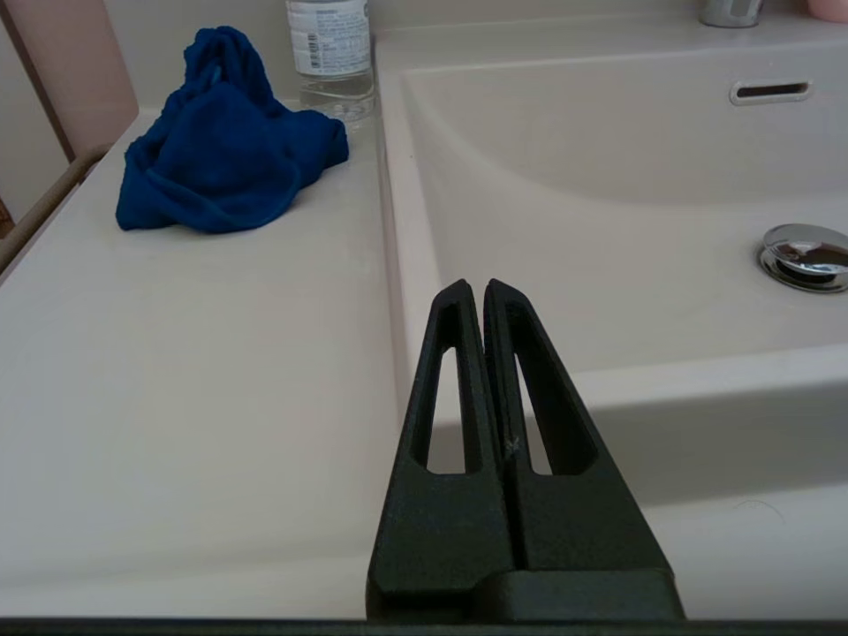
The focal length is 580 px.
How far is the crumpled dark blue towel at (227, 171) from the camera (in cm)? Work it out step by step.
Physical size: about 9.4 cm
Edges: (161, 112), (278, 217)
Size in pixels = sqrt((278 - 161)^2 + (217 - 112)^2) = 157 px
Distance from the camera = focal length * physical size / size in pixels = 580 * 9.4 / 157 = 34.7 cm
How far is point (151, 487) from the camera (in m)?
0.22
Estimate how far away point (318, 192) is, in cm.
38.6
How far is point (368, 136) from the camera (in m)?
0.46
